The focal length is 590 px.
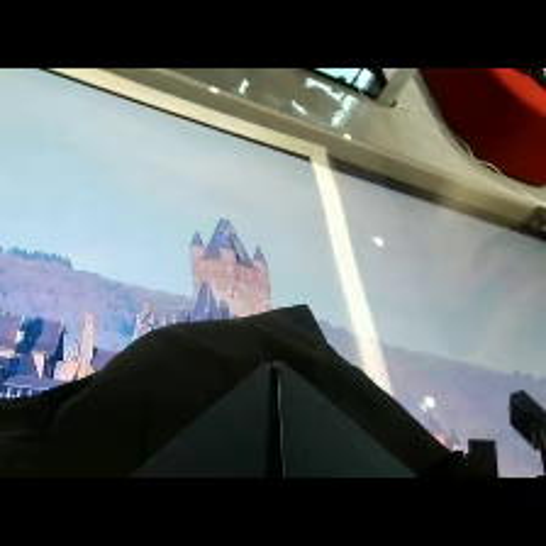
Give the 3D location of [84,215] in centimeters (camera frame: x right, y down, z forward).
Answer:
(-19.6, -7.6, 65.8)

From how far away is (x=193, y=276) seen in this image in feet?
2.206

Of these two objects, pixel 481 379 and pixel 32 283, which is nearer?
pixel 32 283

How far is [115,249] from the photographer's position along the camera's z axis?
0.646 meters

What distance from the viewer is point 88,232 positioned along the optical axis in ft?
2.113

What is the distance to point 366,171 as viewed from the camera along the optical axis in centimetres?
100.9

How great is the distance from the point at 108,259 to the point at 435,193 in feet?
2.199

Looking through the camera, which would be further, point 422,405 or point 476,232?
point 476,232

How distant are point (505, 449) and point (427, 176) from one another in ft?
1.811

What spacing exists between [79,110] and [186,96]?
0.195 meters

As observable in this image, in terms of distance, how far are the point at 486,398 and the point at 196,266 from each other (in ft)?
1.359

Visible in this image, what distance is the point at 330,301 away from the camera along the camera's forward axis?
0.748 meters

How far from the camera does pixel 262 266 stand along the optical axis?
28.93 inches

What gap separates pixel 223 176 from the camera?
32.06 inches

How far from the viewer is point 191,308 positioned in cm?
63.9

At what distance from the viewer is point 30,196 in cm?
64.2

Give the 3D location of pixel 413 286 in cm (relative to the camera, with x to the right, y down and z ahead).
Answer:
(22.6, 0.5, 84.7)

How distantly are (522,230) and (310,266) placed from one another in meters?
0.576

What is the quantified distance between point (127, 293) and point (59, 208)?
13.1 cm

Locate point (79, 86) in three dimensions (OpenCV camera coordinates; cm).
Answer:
(-24.5, -27.0, 80.2)
